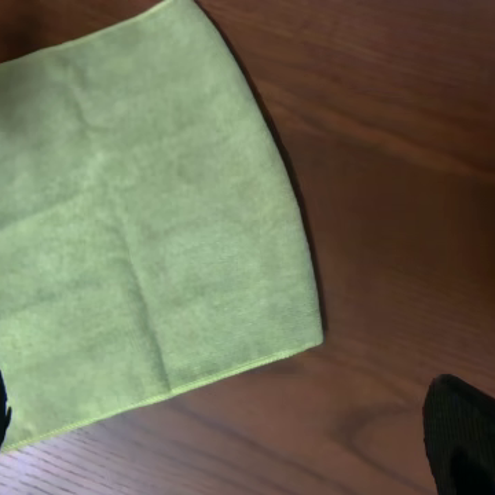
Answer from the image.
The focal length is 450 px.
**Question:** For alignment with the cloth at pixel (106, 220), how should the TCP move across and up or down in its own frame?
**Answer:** left 0.085 m, down 0.057 m

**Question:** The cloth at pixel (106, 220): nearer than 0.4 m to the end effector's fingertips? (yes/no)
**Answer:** yes

